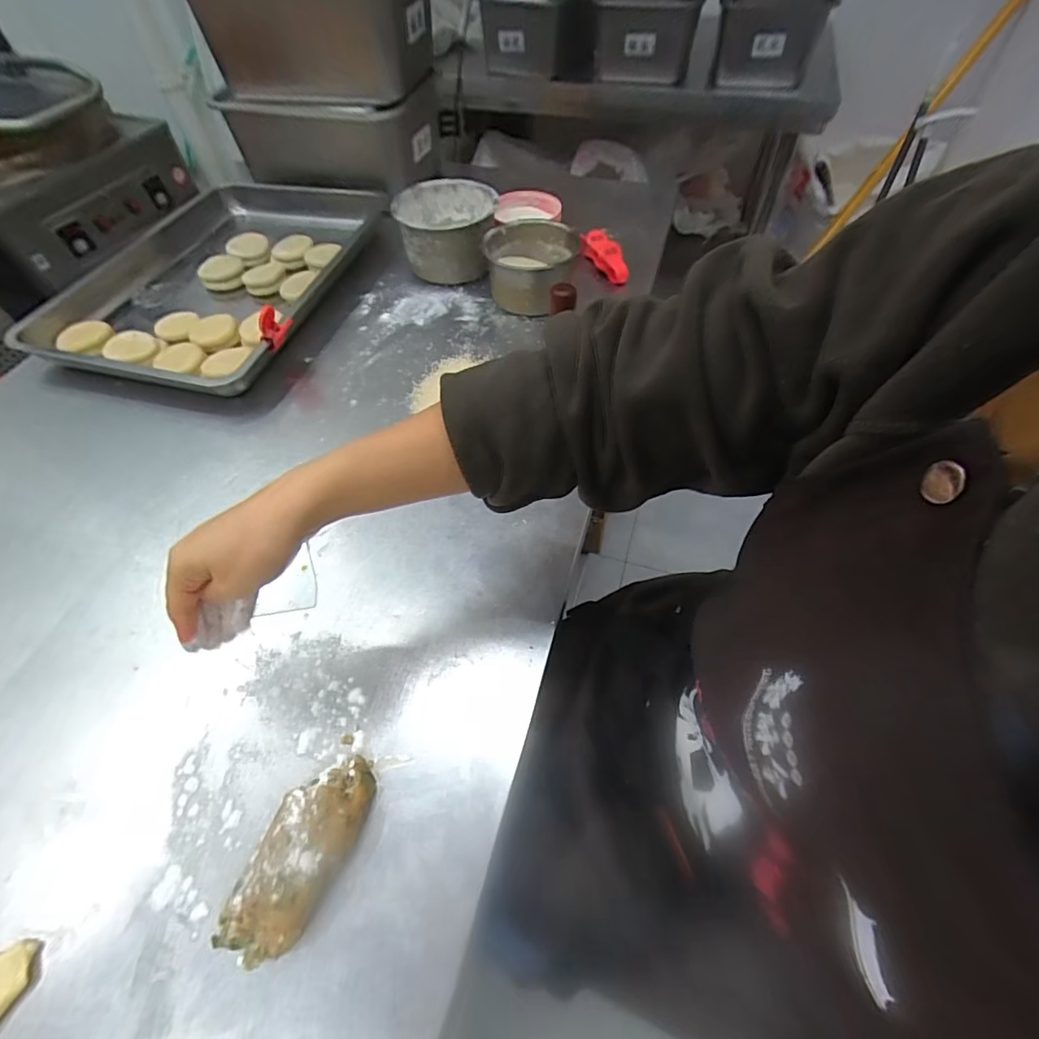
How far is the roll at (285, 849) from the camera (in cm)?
34.2
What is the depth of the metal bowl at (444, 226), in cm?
76.2
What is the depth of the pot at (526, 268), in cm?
71.8
